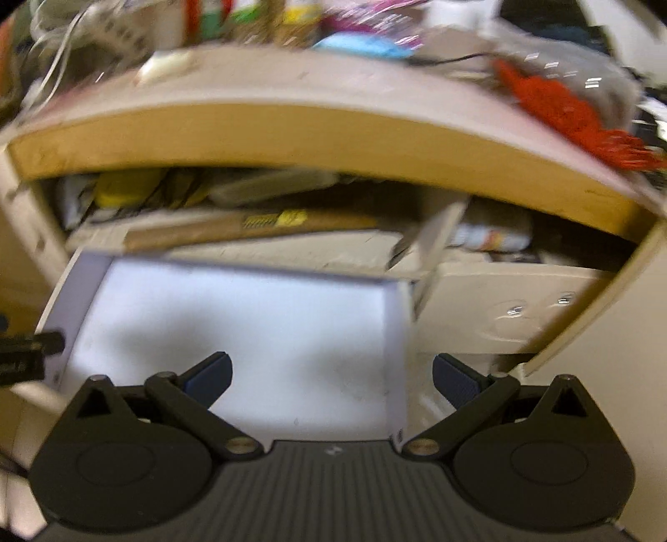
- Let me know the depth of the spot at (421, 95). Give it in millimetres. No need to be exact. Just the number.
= 194
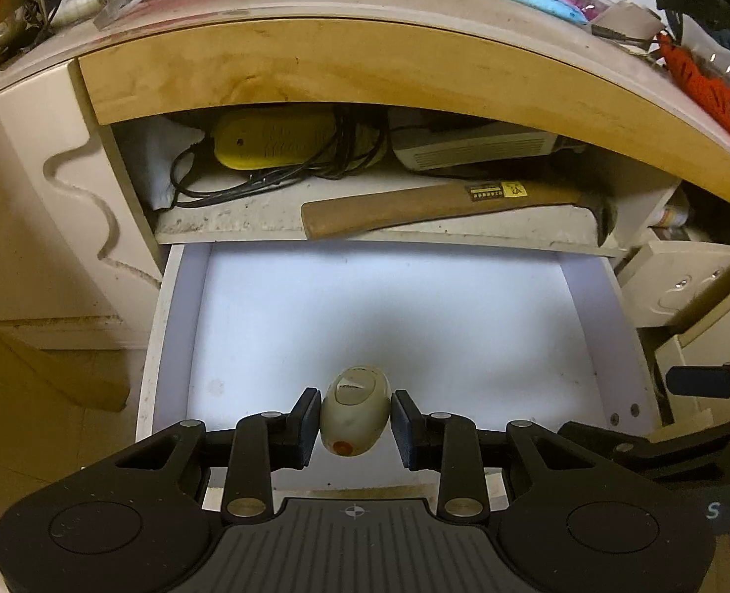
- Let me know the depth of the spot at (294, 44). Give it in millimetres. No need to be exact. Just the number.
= 140
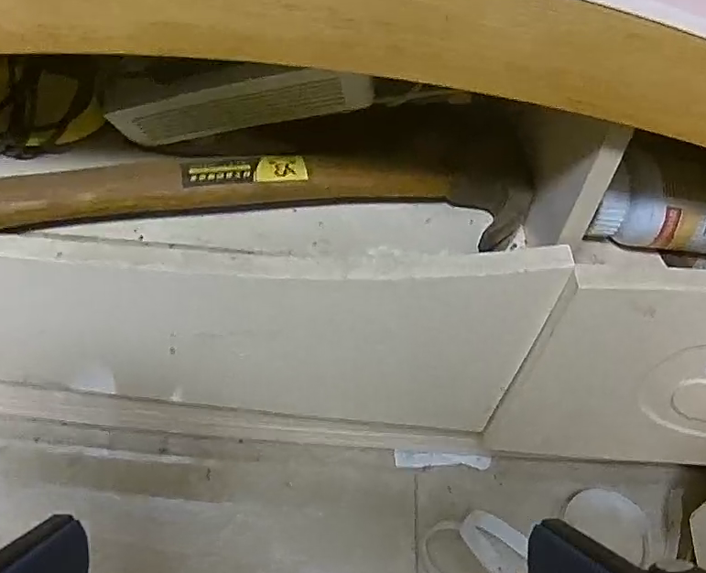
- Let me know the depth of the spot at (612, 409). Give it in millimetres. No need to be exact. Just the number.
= 385
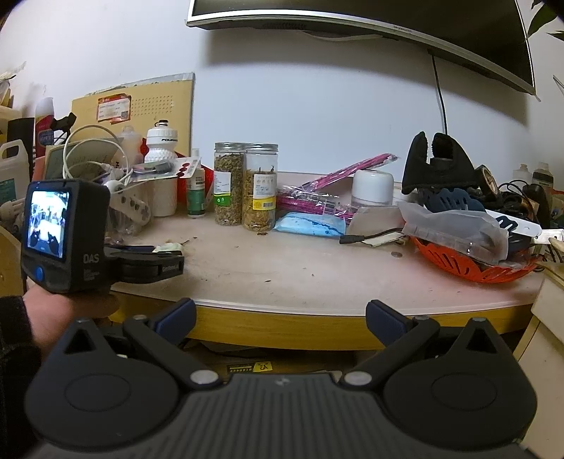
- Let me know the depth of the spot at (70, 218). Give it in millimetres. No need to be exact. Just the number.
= 132
